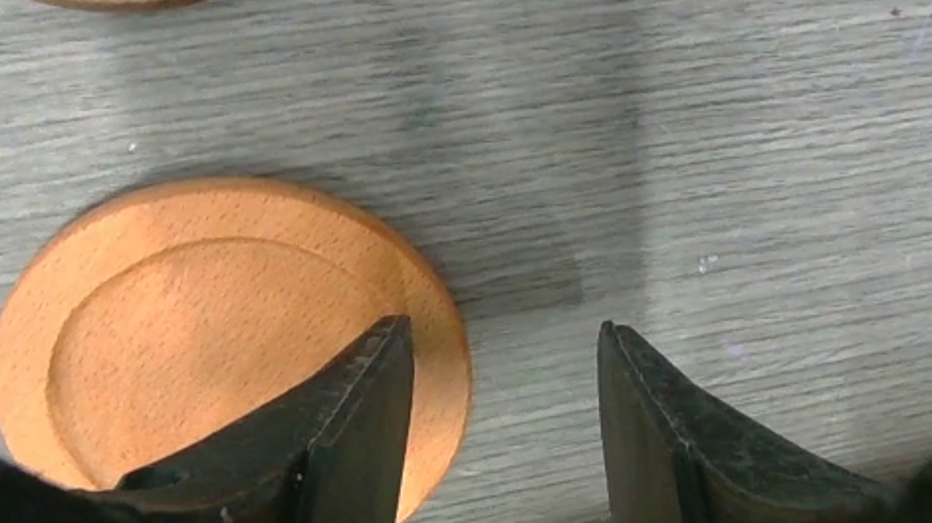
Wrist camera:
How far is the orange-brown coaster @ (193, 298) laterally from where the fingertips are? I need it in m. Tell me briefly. 0.056m left, approximately.
